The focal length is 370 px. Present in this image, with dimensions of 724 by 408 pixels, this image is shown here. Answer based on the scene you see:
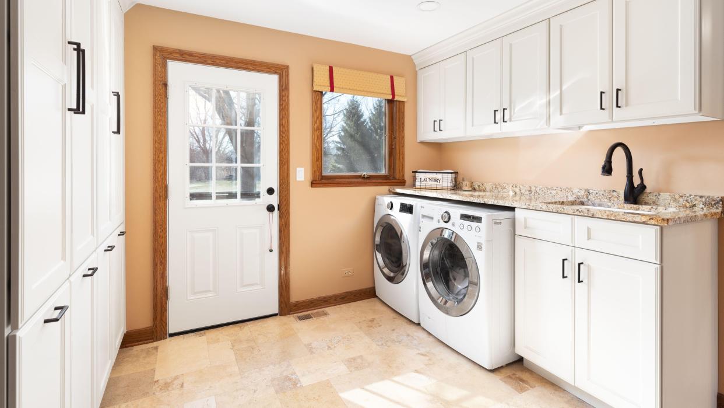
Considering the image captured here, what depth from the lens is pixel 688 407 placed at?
177 centimetres

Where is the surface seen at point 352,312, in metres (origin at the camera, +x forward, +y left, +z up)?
(3.20, 0.08, -0.95)

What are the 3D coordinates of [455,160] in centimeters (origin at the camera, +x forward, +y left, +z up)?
(371, -95, 44)

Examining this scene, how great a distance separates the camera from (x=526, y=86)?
259 centimetres

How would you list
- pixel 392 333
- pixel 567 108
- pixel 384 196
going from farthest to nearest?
pixel 384 196, pixel 392 333, pixel 567 108

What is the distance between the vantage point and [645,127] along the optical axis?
2213 millimetres

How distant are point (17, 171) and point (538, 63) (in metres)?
2.74

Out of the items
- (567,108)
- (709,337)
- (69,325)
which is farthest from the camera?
(567,108)

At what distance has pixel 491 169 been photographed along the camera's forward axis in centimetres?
329

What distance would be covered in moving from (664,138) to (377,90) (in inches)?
86.0

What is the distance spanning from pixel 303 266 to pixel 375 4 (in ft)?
7.02

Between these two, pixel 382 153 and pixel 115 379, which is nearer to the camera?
pixel 115 379

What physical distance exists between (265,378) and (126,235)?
1.41m

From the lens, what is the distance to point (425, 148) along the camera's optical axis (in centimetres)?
381

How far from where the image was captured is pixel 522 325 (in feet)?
7.37

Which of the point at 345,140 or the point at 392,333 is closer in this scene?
the point at 392,333

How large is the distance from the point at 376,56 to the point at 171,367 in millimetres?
3015

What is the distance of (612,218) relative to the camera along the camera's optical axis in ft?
5.80

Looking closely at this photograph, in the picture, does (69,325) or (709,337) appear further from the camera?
(709,337)

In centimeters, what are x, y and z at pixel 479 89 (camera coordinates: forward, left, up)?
(297, -95, 93)

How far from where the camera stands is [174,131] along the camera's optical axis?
2695 mm

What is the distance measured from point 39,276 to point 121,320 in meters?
1.63

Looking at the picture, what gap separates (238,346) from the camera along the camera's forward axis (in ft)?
8.47
